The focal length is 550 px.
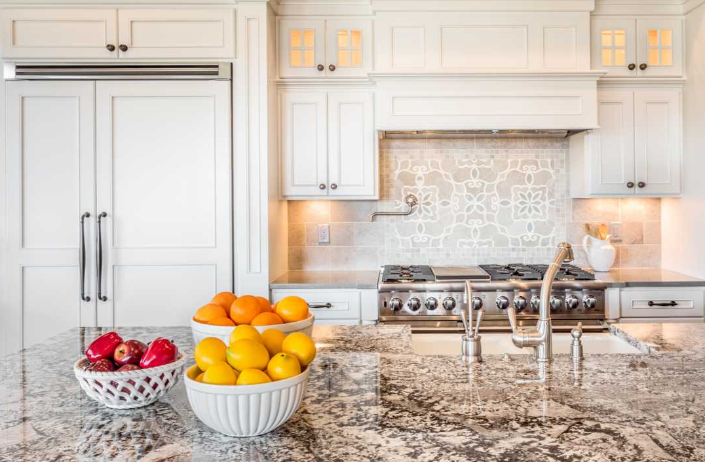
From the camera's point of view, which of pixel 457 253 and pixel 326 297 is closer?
pixel 326 297

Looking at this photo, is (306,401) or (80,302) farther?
(80,302)

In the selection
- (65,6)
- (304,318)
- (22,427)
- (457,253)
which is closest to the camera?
(22,427)

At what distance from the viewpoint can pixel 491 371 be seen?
1315 mm

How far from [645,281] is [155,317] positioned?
8.72 ft

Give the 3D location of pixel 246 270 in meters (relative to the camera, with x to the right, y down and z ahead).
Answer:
(-0.58, 0.21, 2.99)

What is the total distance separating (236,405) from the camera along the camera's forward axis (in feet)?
2.94

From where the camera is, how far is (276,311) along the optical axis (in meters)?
1.35

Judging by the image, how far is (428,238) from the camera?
363 cm

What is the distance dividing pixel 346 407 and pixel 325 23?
268 cm

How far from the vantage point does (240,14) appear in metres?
2.99

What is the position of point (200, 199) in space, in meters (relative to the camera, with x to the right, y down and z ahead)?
(-0.82, -0.17, 3.00)

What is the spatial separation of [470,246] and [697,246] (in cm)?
130

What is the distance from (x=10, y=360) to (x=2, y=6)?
7.77ft

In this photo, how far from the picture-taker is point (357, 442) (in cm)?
92

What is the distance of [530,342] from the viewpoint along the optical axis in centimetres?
136

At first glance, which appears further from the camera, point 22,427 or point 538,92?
point 538,92

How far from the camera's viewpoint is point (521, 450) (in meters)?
0.88

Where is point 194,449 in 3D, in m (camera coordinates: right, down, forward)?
(-0.26, 0.35, 0.90)

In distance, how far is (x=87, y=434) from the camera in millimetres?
966

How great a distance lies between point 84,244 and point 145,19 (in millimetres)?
1258

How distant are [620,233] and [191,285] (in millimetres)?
2701

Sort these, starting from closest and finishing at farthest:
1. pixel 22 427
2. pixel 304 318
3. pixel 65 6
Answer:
1. pixel 22 427
2. pixel 304 318
3. pixel 65 6
